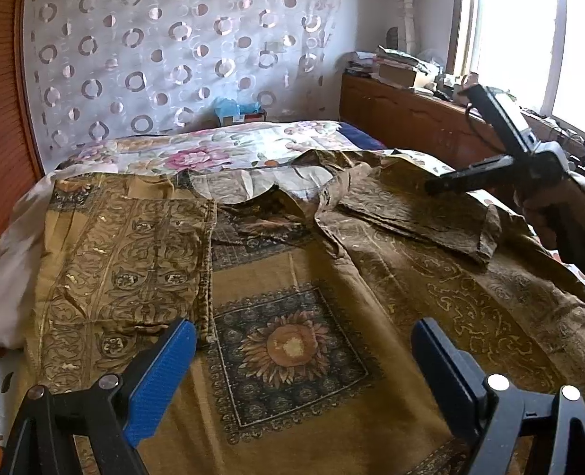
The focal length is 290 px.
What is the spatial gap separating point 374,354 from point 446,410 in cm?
10.4

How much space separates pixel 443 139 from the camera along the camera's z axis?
1401 millimetres

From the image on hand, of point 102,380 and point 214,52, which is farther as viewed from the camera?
point 214,52

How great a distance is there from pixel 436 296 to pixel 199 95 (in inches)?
78.40

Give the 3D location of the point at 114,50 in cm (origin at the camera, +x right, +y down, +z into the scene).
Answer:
(-113.4, -118.9, 131.3)

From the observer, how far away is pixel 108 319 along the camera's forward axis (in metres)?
0.173

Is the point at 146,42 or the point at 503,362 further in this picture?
the point at 146,42

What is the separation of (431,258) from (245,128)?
1.258 metres

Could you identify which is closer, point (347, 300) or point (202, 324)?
point (202, 324)

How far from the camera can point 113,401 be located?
61 mm

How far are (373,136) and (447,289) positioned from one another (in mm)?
1923

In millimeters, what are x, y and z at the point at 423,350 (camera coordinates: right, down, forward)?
(46, 40, 91)

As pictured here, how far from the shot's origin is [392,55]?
1.534 metres

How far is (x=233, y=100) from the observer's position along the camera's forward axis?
1.841 metres

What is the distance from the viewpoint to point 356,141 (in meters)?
1.291

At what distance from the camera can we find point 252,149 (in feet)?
3.732

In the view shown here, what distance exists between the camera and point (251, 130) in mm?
1315

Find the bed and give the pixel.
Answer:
[224,154]
